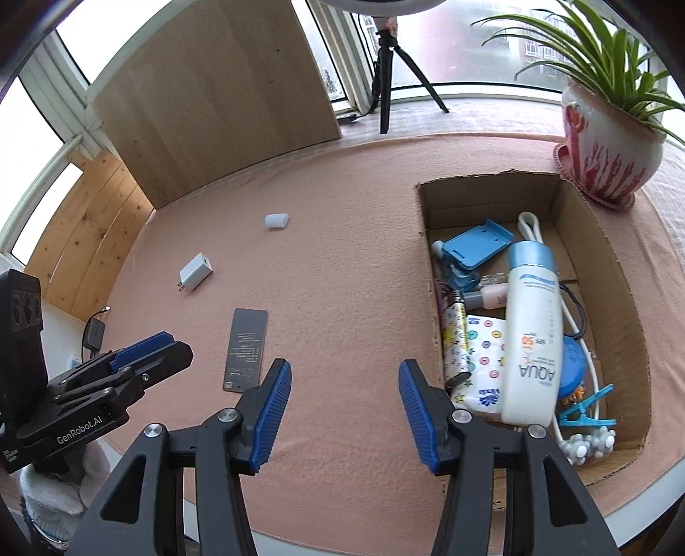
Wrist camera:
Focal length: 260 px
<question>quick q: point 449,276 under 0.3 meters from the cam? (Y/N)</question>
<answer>Y.</answer>
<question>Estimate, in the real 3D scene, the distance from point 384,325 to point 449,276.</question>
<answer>0.073 meters.</answer>
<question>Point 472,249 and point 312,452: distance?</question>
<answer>0.227 meters.</answer>
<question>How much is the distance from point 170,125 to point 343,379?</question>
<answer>0.606 meters.</answer>
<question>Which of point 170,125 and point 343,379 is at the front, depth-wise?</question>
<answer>Point 343,379.</answer>
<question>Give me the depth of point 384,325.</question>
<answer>0.237 meters.</answer>
